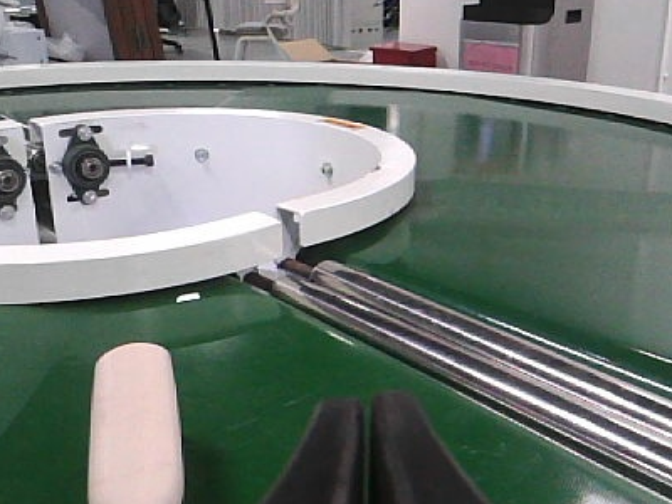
**Question:** Judging from the image, how far is pixel <157, 325> from pixel <328, 454>?
1: 108.0cm
2: 74.7cm
3: 156.2cm
4: 51.7cm
**Answer:** 4

**Question:** Tell me the distance between the camera and pixel <266, 441>.
1: 24.2cm
2: 45.9cm
3: 165.0cm
4: 87.0cm
**Answer:** 2

**Question:** Find the distance between pixel <252, 83> and the camera.
1: 861.8cm
2: 170.5cm
3: 502.2cm
4: 292.6cm
**Answer:** 2

**Question:** Give me the range from the camera to pixel <157, 325>.
1: 33.2cm
2: 59.7cm
**Answer:** 2

**Question:** What is the depth value of pixel <328, 454>?
1: 5.6cm
2: 9.6cm
3: 3.2cm
**Answer:** 2

**Question:** Range to pixel <220, 274>?
1: 66.7cm
2: 320.6cm
3: 702.9cm
4: 146.3cm
**Answer:** 1

**Question:** How far is pixel <266, 441> to pixel <568, 393>?
1: 79.0cm
2: 38.4cm
3: 162.6cm
4: 18.6cm
**Answer:** 4

